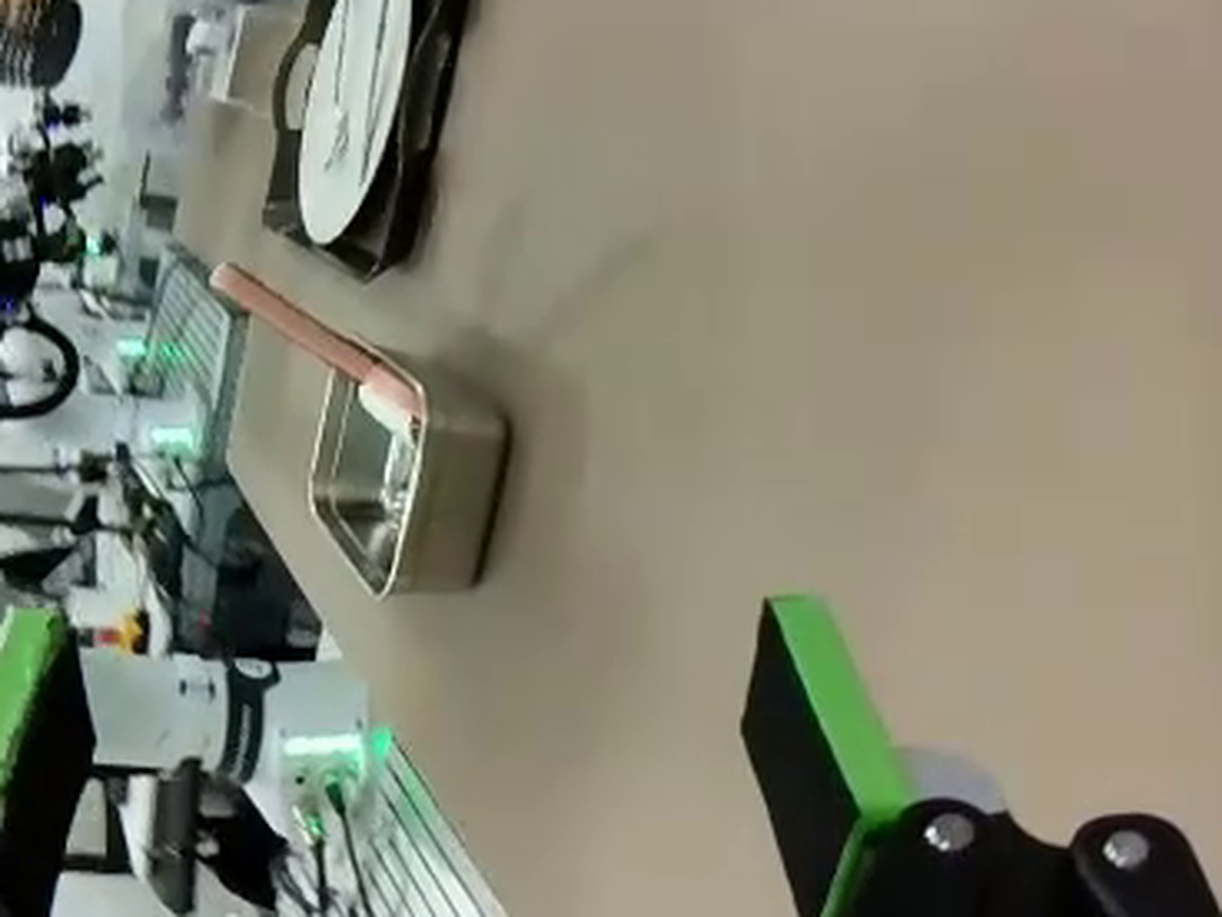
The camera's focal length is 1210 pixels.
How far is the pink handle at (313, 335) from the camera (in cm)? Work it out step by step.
Physical span ≈ 13.5 cm
Edge pixels: (213, 271), (420, 404)
Span in the image = sqrt((420 - 213)^2 + (404 - 271)^2) = 246 px
Depth = focal length * physical span / span in the image = 1210 * 13.5 / 246 = 66.4 cm
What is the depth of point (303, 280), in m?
1.102
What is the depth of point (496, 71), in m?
0.760
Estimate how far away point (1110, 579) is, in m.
0.297
